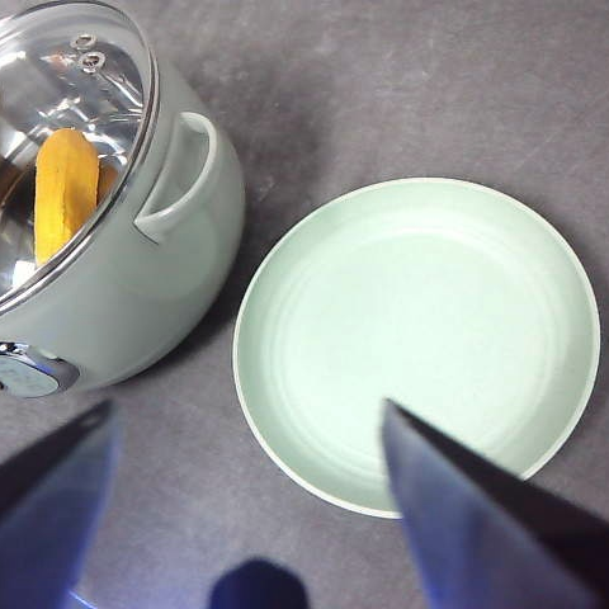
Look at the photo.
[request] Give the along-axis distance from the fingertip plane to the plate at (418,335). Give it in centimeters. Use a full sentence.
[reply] In the pointing direction, the distance still to close between the jaws and the plate at (418,335) is 19.3 centimetres.
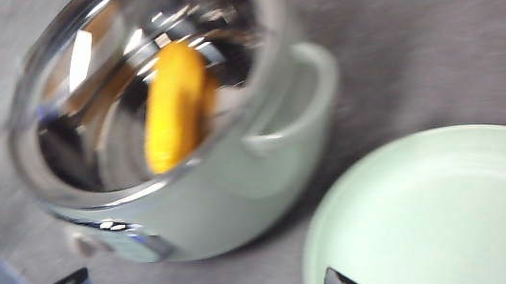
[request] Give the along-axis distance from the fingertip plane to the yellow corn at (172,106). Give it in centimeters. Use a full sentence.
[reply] In the pointing direction, the distance still to close between the jaws and the yellow corn at (172,106) is 23.9 centimetres.
